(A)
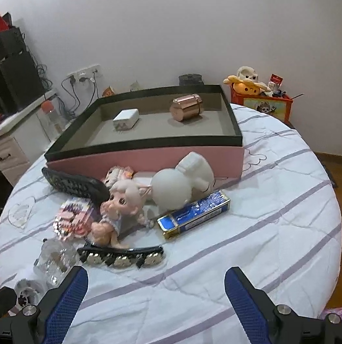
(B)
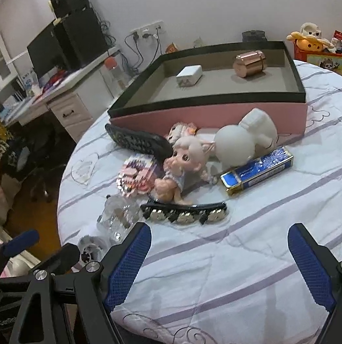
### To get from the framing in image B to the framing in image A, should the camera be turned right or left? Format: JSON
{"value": "right"}

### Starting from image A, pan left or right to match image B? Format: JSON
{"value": "left"}

